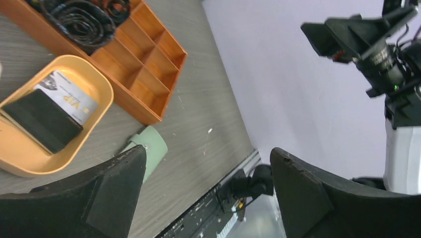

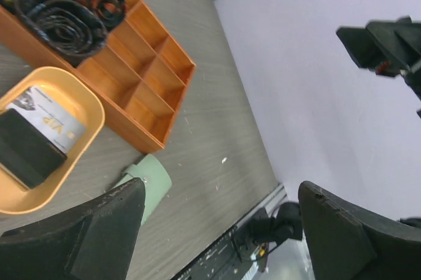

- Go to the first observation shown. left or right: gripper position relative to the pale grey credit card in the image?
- right
